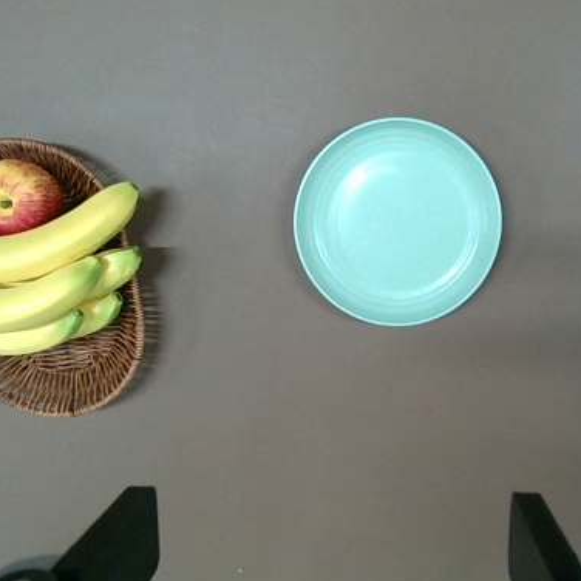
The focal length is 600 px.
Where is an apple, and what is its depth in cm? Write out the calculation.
Location: (13, 193)
Opposite edges: (2, 159), (26, 230)
Size in the image = sqrt((26 - 2)^2 + (230 - 159)^2) = 75 px
True size: about 6.5 cm
Depth = focal length * true size / size in the image = 600 * 6.5 / 75 = 52.0 cm
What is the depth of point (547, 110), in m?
0.572
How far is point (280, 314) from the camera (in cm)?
62.1
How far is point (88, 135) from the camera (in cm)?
58.9
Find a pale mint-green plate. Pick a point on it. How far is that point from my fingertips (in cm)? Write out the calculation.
Where the fingertips would meet: pixel (335, 526), depth: about 16.4 cm
Pale mint-green plate: pixel (396, 223), depth: about 59.3 cm
Forward = object depth - fingertip depth = 59.3 - 16.4 = 42.9 cm
Right of the fingertips: about 3.4 cm
Down from the fingertips: about -13.8 cm
Straight-line distance = sqrt(forward^2 + right^2 + down^2) = sqrt(42.9^2 + 3.4^2 + (-13.8)^2) = 45.2 cm
